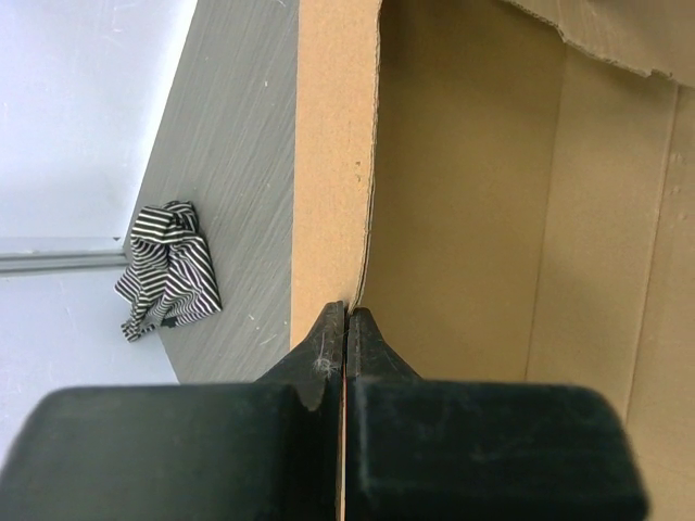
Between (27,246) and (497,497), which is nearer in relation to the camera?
(497,497)

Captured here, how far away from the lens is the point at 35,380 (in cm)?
62.4

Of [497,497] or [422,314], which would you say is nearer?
[497,497]

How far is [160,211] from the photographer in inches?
22.03

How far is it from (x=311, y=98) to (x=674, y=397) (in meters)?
0.251

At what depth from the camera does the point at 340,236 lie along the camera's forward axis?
15.1 centimetres

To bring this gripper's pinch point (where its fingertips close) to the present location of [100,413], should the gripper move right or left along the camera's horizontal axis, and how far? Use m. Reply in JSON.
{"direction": "left", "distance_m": 0.018}

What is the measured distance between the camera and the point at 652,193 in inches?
9.31

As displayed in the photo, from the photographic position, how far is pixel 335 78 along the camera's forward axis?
152 millimetres

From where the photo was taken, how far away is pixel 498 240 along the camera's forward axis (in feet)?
0.844

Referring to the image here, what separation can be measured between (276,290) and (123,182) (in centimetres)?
44.3

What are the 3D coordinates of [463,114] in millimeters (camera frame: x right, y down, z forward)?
(61, -79, 227)

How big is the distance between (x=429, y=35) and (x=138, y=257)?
1.783 ft

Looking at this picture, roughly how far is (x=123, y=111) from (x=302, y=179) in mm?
609

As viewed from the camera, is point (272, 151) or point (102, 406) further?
point (272, 151)

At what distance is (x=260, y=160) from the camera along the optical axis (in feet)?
1.608

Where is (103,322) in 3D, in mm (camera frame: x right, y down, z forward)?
(-433, 107, 748)

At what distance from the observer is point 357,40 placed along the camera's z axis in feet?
0.456

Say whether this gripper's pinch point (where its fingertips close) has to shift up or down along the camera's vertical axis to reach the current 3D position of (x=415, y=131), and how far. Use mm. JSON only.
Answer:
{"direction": "up", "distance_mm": 82}

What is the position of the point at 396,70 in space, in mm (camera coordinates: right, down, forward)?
(23, -91, 199)

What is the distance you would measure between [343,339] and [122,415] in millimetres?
81

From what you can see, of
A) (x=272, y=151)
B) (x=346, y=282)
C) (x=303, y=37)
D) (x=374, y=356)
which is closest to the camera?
(x=374, y=356)

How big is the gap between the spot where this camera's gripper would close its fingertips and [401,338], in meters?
0.082

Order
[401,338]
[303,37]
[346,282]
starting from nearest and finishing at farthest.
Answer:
[346,282] < [303,37] < [401,338]

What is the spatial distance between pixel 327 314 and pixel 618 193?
8.21 inches

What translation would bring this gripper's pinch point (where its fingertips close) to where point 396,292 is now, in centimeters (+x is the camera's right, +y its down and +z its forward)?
(2.7, -0.2, 6.7)

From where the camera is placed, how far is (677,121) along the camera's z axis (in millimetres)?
227
